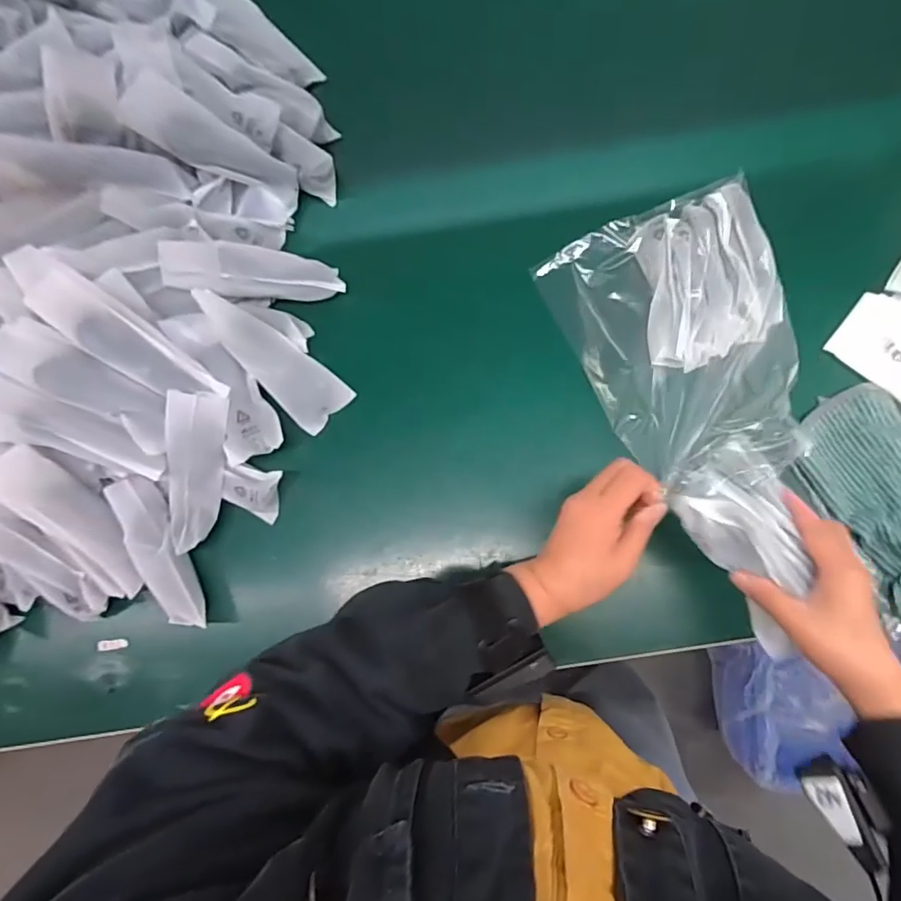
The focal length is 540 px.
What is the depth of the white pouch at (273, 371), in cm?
52.1
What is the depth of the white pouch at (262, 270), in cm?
51.9
